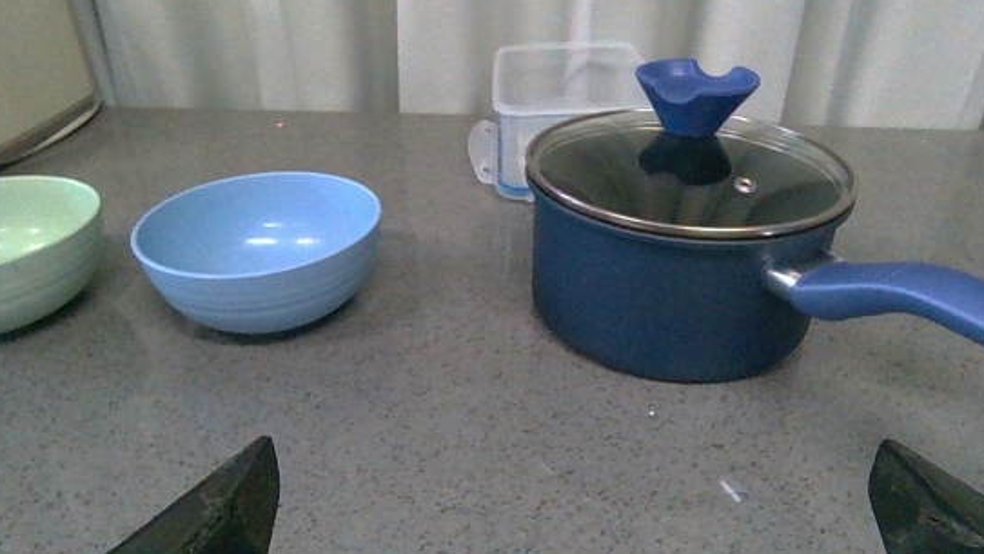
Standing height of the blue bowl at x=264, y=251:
5.7 centimetres
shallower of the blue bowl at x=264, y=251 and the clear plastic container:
the blue bowl
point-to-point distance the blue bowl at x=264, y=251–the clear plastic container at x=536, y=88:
37.6 centimetres
